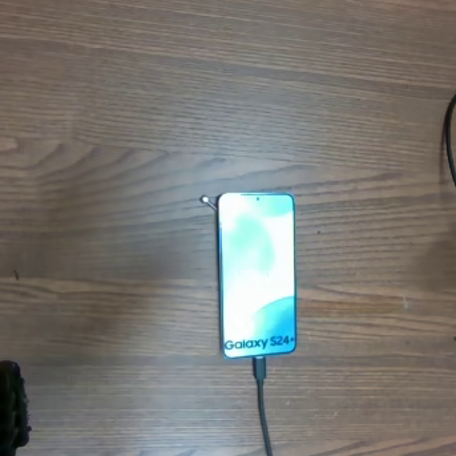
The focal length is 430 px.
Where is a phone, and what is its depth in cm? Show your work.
Position in the image: (258, 273)
Edges: (255, 192), (258, 355)
Apparent span = √((258 - 255)² + (355 - 192)²) = 163 px
Real span ≈ 15.6 cm
Depth = focal length × real span / apparent span = 430 × 15.6 / 163 = 41.2 cm
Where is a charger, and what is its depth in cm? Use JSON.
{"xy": [263, 426], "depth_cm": 43.0}
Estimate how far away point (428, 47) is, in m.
0.457
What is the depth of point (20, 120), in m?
0.379
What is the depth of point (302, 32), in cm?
42.9
